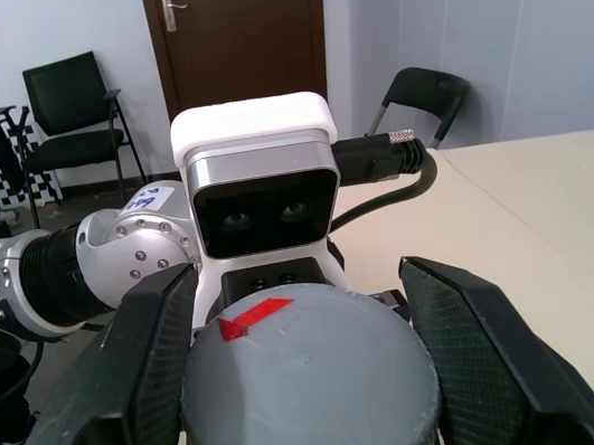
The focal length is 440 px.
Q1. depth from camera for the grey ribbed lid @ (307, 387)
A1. about 0.073 m

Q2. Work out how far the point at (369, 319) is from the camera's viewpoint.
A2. about 0.086 m

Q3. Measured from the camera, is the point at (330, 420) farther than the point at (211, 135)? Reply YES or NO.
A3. NO

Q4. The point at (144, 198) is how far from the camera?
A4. about 0.234 m

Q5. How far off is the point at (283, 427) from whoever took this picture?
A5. about 0.067 m

